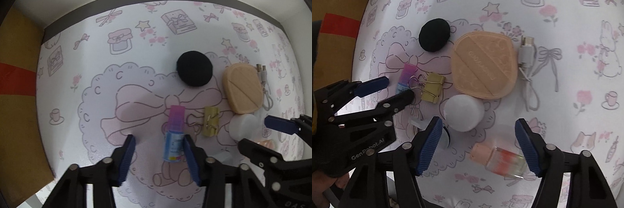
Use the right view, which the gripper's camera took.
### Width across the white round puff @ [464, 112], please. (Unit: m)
~0.037 m

